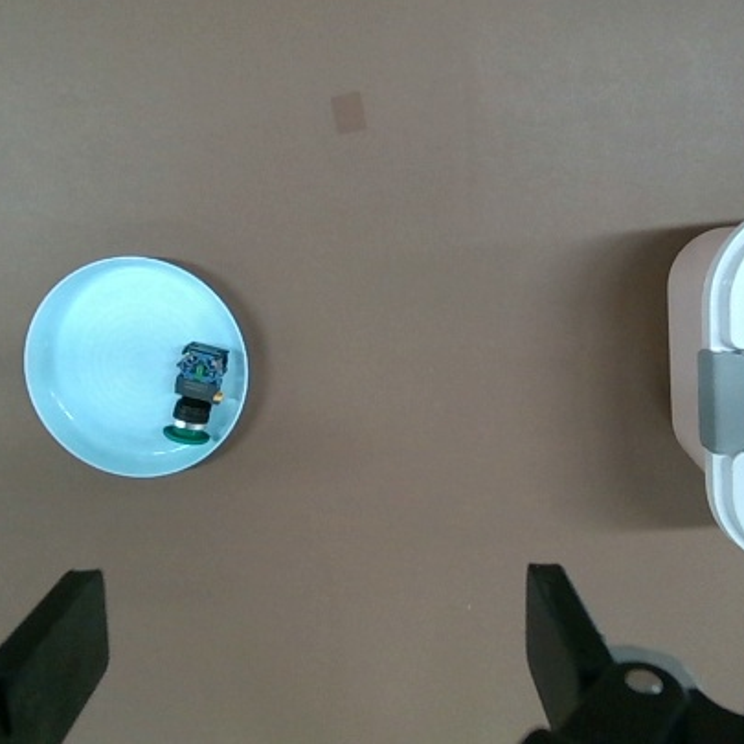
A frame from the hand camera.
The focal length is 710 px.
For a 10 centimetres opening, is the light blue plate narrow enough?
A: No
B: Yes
A
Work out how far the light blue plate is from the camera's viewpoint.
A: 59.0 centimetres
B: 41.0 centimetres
A
